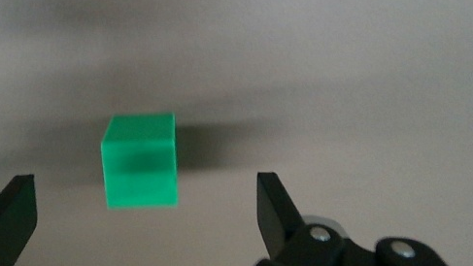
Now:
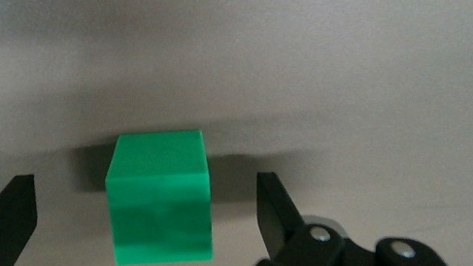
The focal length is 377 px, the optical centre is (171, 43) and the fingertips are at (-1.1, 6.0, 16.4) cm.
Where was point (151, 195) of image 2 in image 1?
[134, 155]
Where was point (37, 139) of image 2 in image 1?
[37, 113]
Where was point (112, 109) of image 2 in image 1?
[102, 88]
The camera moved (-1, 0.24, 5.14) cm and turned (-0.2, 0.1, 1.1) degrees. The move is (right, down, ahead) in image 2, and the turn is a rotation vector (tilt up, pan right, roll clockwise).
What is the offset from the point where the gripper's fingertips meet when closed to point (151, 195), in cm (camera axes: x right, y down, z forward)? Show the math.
Same point in image 1: (134, 155)
Lens distortion: small
Corrected for the turn = (134, 155) rotated by (0.2, -0.1, -1.1) degrees = (136, 154)
Shift in y = 154 − 195 = -41 px
Pixels from centre = 154 − 43 = 111 px
Depth = (focal length × move down − pixels from centre × move ahead) ÷ shift = (377 × 0.24 − 111 × 5.14) ÷ (-41) = (90.48 − 570.54) ÷ (-41) = -480.06 ÷ (-41) = 11.7 cm
Right of the camera = (x − centre x) × depth ÷ focal length = (151 − 171) × 11.7 ÷ 377 = -0.6 cm
Down from the camera = (y − centre y) × depth ÷ focal length = (195 − 43) × 11.7 ÷ 377 = 4.7 cm
From the fingertips = (right, down, depth) − fingertips = (-0.6, 4.7, 11.7) − (-1.1, 6.0, 16.4) = (0.5, -1.3, -4.7) cm
Between the fingers? maybe
